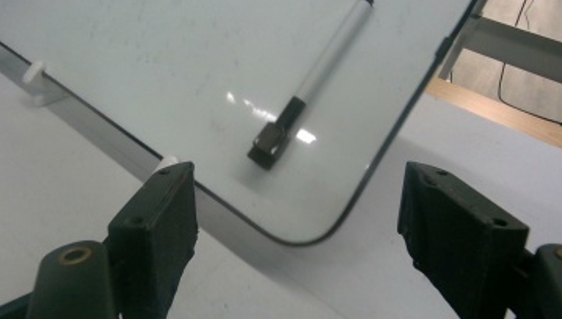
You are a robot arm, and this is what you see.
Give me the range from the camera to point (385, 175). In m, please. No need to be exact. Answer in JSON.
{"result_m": 0.30}

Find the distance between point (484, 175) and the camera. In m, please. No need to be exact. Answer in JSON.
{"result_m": 0.32}

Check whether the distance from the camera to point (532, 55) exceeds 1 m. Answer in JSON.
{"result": true}

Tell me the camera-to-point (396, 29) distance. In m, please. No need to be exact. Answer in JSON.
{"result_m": 0.21}

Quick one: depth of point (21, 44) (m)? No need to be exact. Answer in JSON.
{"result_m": 0.30}

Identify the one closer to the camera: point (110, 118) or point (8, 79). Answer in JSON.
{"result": "point (110, 118)"}

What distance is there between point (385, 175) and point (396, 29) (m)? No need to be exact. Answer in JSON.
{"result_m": 0.13}

